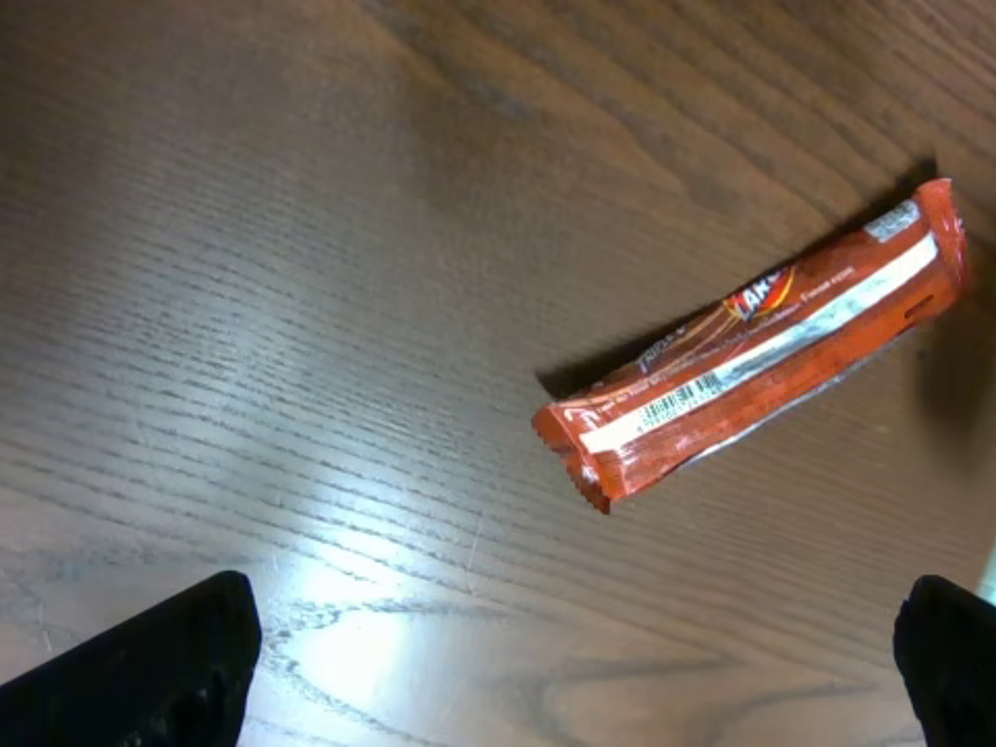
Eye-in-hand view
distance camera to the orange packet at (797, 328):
9.7 inches.
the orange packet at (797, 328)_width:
1.8 inches.
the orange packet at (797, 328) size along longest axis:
6.8 inches.
